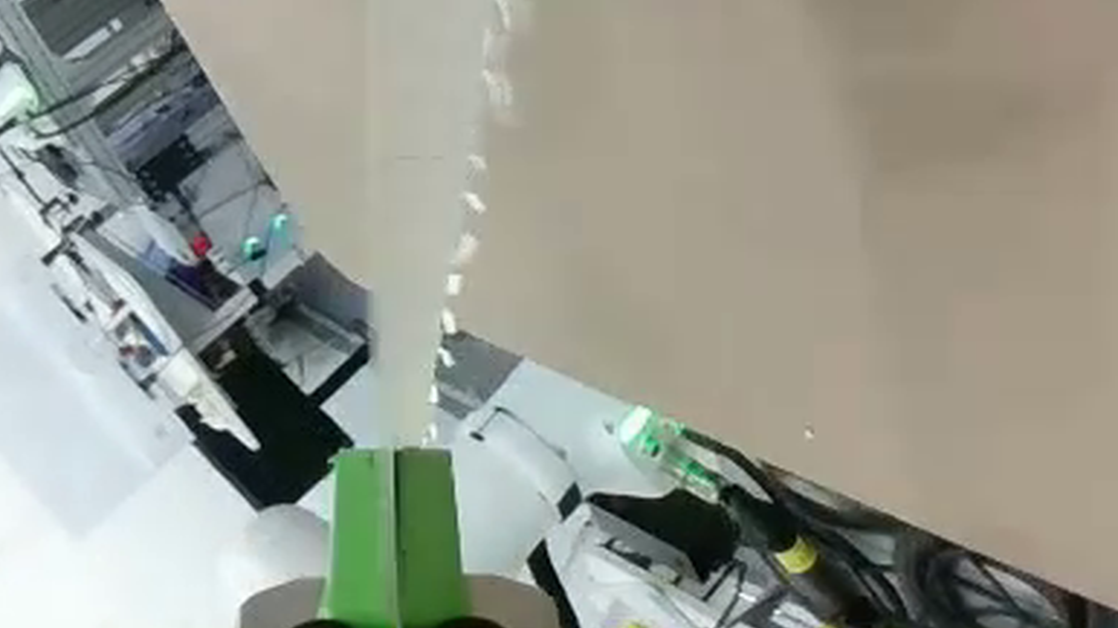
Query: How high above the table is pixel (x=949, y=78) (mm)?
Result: 0
